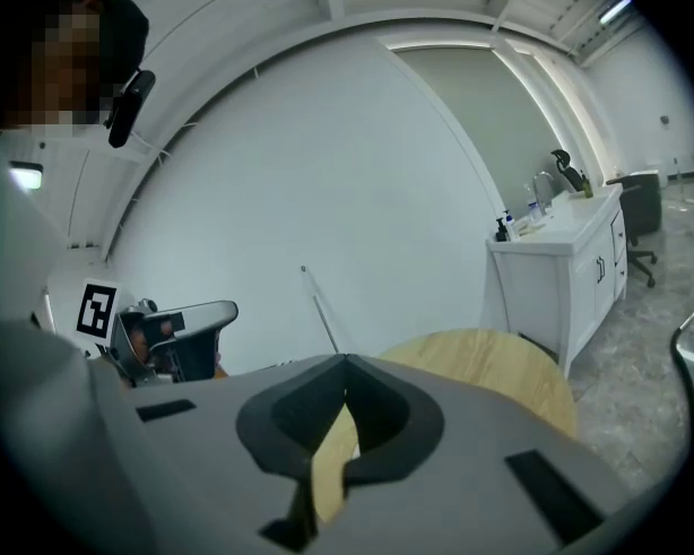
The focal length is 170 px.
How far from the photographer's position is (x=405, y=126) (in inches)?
27.87

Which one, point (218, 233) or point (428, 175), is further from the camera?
point (218, 233)

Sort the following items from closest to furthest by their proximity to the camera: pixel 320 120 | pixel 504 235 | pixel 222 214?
1. pixel 504 235
2. pixel 320 120
3. pixel 222 214

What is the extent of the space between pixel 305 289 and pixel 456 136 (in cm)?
121.2

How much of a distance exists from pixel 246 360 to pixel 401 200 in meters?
1.378

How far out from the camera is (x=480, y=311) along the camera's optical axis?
0.811 meters

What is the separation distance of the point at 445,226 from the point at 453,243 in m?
0.097

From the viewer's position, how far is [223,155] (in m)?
0.862

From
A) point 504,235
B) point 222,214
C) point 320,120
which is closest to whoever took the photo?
point 504,235

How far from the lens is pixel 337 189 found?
817mm

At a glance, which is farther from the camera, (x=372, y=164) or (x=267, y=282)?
(x=267, y=282)

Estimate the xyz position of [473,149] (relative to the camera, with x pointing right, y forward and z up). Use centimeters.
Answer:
(70.8, 68.5, 72.1)

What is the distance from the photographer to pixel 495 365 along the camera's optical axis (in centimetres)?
28.9

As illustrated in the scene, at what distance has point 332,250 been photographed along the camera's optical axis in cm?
87.2

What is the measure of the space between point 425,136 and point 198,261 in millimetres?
1646

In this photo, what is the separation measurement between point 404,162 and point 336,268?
2.163 ft

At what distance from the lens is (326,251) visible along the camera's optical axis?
2.878 feet

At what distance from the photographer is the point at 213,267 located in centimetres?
99.2

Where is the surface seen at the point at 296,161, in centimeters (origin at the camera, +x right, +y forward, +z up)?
(-28.2, 81.7, 64.3)

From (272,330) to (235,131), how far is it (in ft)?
4.458

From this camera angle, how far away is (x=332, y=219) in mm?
846

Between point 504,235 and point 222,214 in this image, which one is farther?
point 222,214

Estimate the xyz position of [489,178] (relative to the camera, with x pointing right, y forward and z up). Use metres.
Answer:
(0.800, 0.698, 0.557)
